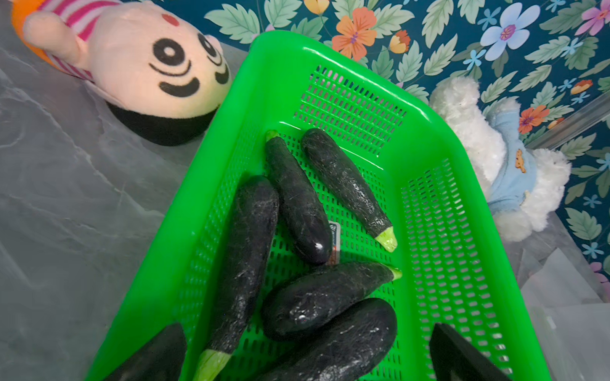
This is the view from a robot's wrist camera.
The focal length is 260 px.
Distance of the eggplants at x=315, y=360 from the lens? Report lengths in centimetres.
around 17.0 cm
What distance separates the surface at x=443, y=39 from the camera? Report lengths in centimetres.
around 43.2 cm
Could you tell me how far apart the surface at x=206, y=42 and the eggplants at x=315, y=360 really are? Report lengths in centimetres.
around 25.6 cm
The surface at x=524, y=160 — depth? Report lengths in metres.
around 0.402 m
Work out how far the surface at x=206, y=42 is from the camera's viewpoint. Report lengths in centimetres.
around 23.1 cm
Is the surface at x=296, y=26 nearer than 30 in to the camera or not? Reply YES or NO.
YES
